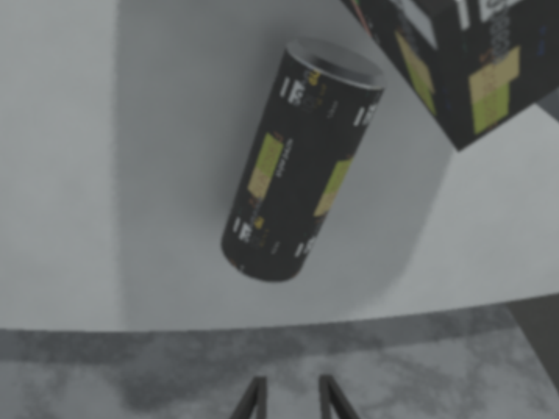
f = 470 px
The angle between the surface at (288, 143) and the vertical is 51°.
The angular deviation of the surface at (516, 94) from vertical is 63°.
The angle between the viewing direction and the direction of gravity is 39°.
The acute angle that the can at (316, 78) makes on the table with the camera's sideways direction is 72°.
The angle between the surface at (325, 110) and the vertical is 75°.
